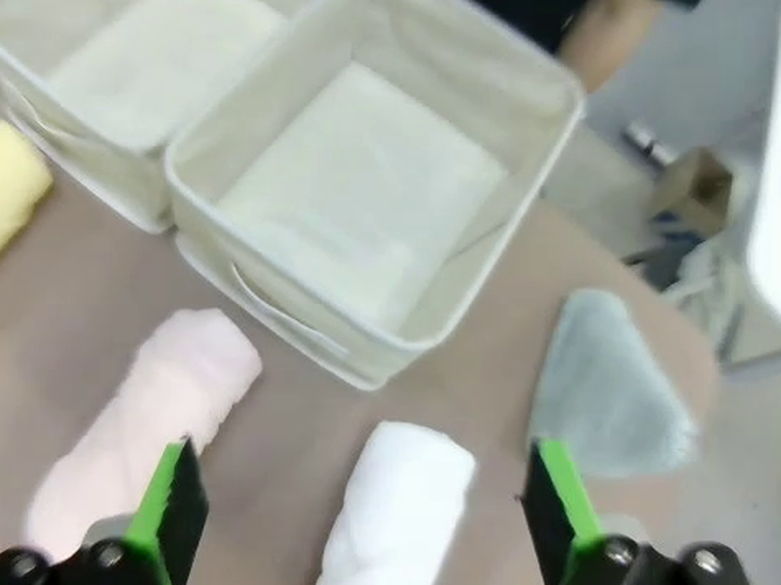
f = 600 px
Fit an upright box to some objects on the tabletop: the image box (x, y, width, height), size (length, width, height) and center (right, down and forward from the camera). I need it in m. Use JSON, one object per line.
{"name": "gray folded cloth", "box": [526, 289, 171, 189], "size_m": [0.179, 0.048, 0.191], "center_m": [0.179, 0.060, 0.462]}

